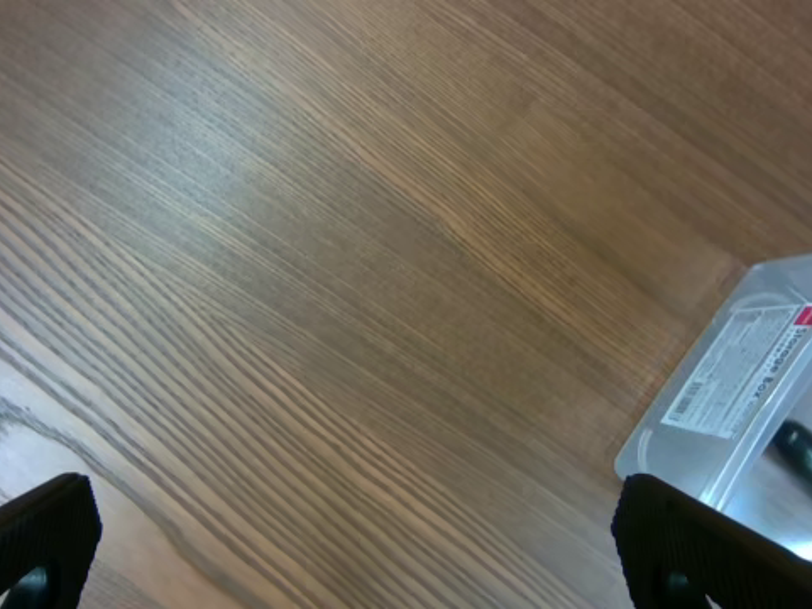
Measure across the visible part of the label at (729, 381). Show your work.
Actual size ≈ 7.8 cm
Edge pixels: (695, 431), (782, 306)
Size in the image = √((782 − 695)² + (431 − 306)²) = 152 px
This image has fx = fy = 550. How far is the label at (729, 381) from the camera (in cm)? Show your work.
Depth = focal length × actual size / size in the image = 550 × 7.8 / 152 = 28.2 cm
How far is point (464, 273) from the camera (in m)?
0.326
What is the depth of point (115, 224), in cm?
31.3
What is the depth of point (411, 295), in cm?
32.4
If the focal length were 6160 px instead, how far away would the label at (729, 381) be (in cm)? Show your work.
Depth = focal length × actual size / size in the image = 6160 × 7.8 / 152 = 316.1 cm
